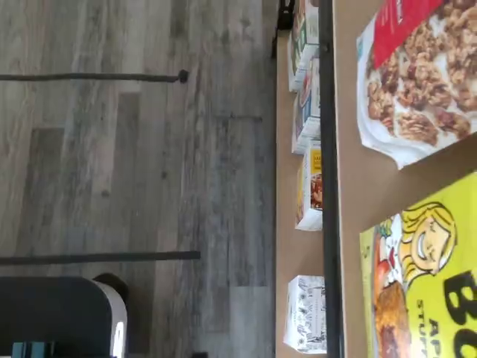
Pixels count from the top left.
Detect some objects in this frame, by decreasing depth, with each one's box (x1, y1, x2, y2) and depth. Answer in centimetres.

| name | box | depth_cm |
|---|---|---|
| white and yellow food box | [295, 140, 323, 231] | 86.4 |
| white patterned box | [284, 275, 326, 354] | 75.9 |
| yellow stuffing mix box | [360, 173, 477, 358] | 23.0 |

